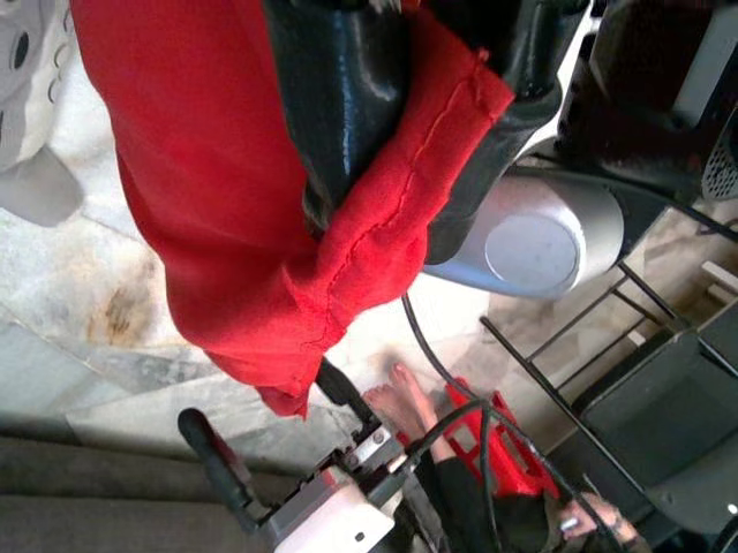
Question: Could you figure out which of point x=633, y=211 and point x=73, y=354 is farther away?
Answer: point x=73, y=354

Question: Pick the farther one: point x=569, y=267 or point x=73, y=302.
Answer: point x=73, y=302

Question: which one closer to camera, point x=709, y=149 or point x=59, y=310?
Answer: point x=709, y=149

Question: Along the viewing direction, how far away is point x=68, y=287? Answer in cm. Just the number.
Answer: 92.5

